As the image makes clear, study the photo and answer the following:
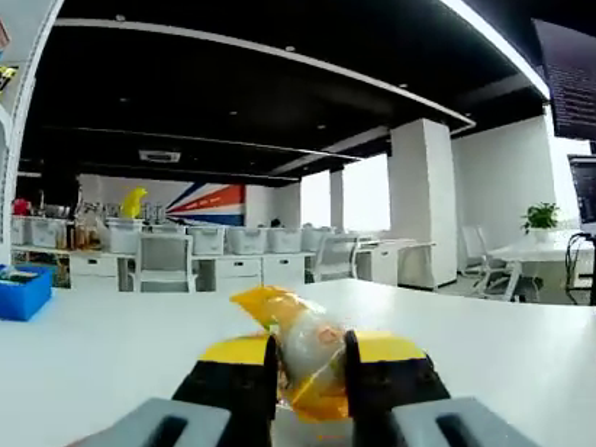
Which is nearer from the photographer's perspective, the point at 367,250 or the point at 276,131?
the point at 367,250

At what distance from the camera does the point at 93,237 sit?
2083mm

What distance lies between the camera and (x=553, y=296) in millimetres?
2023

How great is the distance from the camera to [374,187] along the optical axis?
5.436 meters

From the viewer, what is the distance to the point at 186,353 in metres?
0.509

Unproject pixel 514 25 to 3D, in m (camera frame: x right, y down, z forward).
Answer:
(2.150, -1.881, 1.968)

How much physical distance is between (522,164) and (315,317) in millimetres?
5095

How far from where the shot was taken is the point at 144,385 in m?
0.365

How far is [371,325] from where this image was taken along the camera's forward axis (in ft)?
2.242

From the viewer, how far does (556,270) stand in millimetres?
2078

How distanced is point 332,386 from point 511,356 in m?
0.492

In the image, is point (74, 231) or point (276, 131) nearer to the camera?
point (74, 231)

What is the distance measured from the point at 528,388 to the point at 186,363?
1.740 feet

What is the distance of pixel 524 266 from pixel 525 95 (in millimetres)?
2874

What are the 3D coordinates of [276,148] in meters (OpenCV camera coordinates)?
(-0.401, -1.349, 5.430)

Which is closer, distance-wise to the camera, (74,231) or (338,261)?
(74,231)

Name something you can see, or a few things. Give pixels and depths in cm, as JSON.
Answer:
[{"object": "wrapped marshmallow", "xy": [302, 347], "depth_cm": 9.8}]

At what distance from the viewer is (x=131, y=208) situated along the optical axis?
2.100m
